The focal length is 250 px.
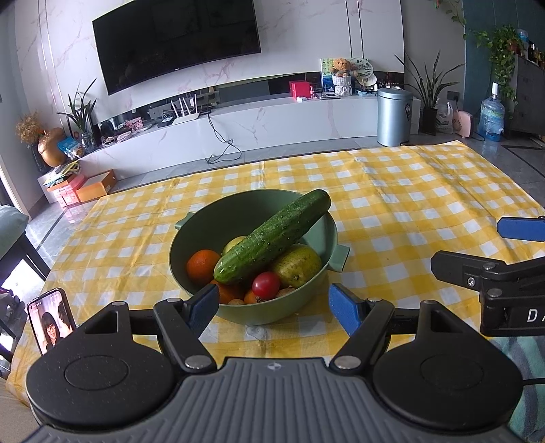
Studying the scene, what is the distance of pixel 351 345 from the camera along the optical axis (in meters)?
0.068

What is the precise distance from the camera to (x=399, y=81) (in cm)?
172.4

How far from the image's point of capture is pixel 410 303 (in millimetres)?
276

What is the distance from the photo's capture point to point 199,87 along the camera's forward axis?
1.680 meters

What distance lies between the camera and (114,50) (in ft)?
4.161

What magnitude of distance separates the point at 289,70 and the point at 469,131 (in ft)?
5.414

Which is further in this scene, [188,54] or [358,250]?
[188,54]

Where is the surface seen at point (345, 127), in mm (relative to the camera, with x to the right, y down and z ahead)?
(533, -742, 1725)

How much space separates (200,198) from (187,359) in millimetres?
499

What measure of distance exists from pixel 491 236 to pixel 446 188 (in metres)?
0.155

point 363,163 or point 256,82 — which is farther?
point 256,82

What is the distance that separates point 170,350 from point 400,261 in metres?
0.339

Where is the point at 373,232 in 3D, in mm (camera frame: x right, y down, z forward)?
(159, 8, 384)

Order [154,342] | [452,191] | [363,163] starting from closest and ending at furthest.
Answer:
[154,342]
[452,191]
[363,163]

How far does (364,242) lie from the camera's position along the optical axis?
0.370 meters

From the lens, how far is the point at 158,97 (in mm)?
1677

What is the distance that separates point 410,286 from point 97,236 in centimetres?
61.5

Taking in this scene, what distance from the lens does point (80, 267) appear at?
1.324 ft

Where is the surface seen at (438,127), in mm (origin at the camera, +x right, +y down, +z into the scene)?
(1436, -875, 1746)

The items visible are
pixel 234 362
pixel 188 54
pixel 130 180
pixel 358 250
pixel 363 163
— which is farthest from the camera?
pixel 130 180

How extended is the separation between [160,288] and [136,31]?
1.930m

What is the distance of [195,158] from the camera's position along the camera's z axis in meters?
1.769

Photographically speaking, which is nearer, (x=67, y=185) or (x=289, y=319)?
(x=289, y=319)
